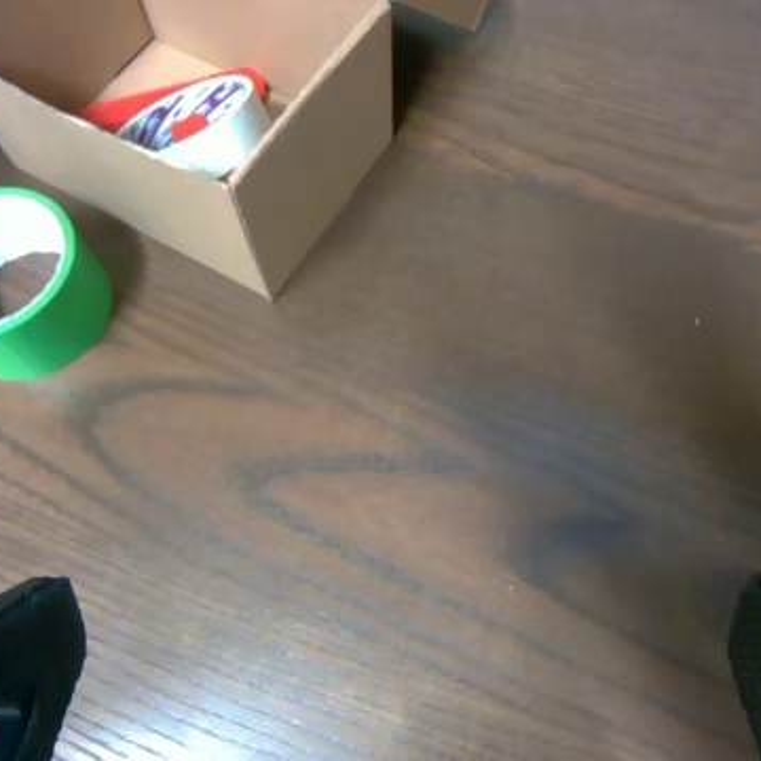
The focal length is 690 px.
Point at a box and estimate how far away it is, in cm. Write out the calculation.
Pixel: (39, 56)
Opposite edges: (3, 149), (383, 149)
Size in the image = 383 - 3 = 380 px
True size ~ 22.0 cm
Distance = focal length * true size / size in the image = 690 * 22.0 / 380 = 39.9 cm
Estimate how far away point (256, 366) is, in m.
0.365
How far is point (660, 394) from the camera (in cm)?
35.7
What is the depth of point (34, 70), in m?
0.388
